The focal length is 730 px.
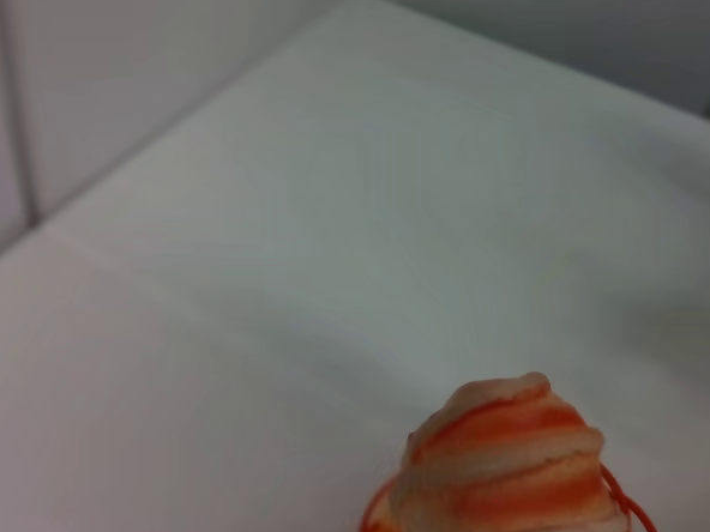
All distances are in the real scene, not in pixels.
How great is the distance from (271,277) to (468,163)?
0.177m

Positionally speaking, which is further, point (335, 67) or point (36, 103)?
point (335, 67)

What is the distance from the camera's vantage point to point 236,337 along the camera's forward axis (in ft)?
1.242

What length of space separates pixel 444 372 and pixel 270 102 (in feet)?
0.809

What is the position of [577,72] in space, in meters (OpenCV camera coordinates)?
(0.186, -0.162, 0.616)

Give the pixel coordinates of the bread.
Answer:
(509, 476)

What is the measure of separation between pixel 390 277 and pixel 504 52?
29.2 cm

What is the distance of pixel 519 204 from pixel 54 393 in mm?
305

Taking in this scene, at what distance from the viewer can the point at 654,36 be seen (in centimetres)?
63.9

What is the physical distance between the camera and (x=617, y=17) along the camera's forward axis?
634mm

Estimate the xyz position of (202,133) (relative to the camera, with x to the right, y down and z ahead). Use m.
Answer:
(-0.102, -0.088, 0.488)

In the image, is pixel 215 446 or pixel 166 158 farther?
pixel 166 158

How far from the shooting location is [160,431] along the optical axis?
33.6 cm

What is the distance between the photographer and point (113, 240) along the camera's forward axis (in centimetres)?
41.1

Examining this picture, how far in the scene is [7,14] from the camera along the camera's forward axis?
0.333 meters

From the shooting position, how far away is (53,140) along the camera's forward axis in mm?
396

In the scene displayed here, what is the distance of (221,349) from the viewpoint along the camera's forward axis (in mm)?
372
